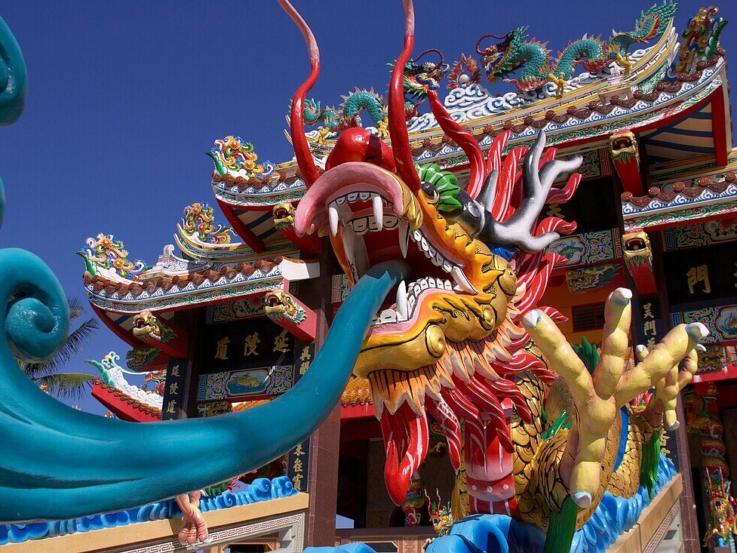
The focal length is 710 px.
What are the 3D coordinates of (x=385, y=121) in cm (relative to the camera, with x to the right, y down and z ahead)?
(21, -195, 892)

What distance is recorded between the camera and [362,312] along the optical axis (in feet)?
6.77

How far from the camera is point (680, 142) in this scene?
24.8 feet

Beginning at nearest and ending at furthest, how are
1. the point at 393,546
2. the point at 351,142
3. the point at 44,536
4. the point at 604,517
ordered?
the point at 351,142, the point at 604,517, the point at 44,536, the point at 393,546

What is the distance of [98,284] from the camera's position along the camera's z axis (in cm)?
883

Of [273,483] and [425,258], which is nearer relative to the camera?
[425,258]

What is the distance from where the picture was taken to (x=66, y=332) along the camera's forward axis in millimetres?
1087

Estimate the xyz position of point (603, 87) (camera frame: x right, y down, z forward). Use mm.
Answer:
(2691, -2174, 8202)

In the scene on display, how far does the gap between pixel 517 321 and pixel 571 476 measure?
79cm

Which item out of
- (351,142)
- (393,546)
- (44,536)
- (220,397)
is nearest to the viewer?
(351,142)

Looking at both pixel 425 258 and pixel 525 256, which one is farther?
pixel 525 256

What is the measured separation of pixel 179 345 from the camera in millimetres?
9260

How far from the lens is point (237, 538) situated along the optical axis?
18.3ft

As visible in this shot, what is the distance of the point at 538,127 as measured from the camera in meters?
7.39

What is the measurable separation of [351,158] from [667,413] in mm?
1559

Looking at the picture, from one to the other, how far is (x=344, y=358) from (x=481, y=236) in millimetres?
1023

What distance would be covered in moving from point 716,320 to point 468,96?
3976 millimetres

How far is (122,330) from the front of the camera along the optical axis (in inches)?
373

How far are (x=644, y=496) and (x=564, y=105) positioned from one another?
598cm

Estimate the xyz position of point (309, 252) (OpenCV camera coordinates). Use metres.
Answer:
(-0.73, -0.30, 8.77)

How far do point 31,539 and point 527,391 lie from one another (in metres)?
2.86

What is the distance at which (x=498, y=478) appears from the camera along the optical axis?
8.06ft
